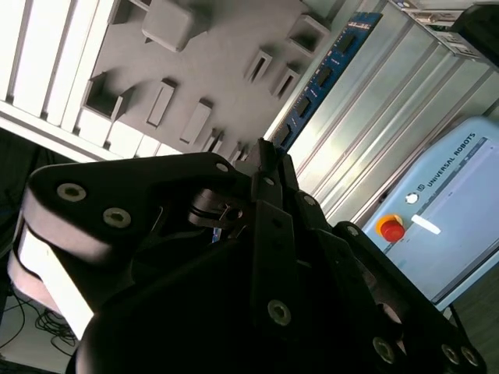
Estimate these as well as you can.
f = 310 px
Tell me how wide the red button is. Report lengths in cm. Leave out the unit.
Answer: 2.9
